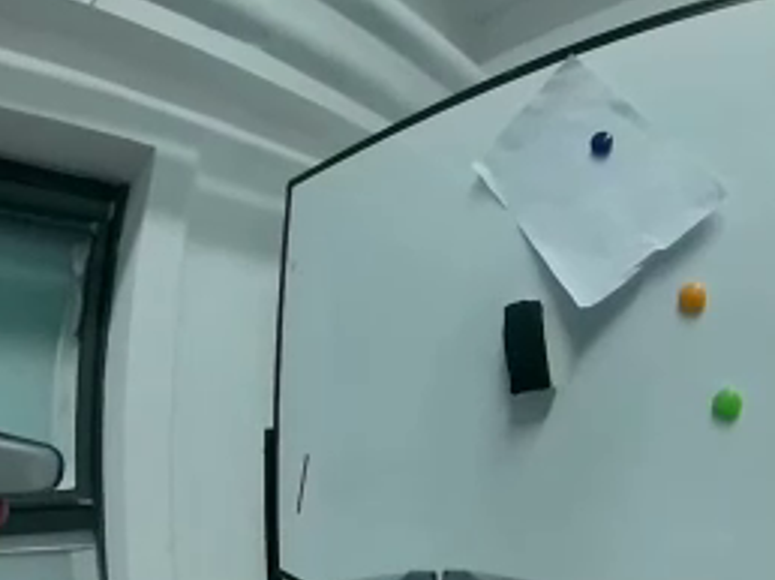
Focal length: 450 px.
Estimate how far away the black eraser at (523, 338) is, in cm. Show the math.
Real size ≈ 11.1 cm
Opposite edges: (519, 301), (530, 390)
Size in pixels = sqrt((530 - 519)^2 + (390 - 301)^2) = 90 px
Distance from the camera = focal length * real size / size in pixels = 450 * 11.1 / 90 = 55.5 cm
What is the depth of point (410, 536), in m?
0.681
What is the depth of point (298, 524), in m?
0.877
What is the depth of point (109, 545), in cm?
95.3
